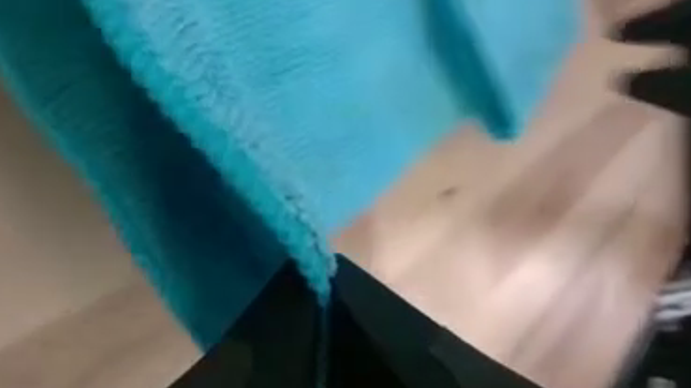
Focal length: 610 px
[request] How long would a straight line from pixel (21, 227) to pixel (497, 208) be (metres)?
[reply] about 0.207 m
[request] How far into the scene is pixel (446, 259), counting from the camera (metres)?
[reply] about 0.239 m
[request] Is pixel (497, 208) at a shallower depth than pixel (414, 302)? Yes or no?
[reply] no
[request] Tell me how far into the scene pixel (231, 383) sits, measured from the camera. Measure in metres.
[reply] about 0.061 m
[request] How far is it from pixel (446, 259) over to pixel (88, 261) (metres)?
[reply] about 0.151 m
[request] Estimate how far from the lens pixel (88, 261) is. Measure in metres.
[reply] about 0.118 m
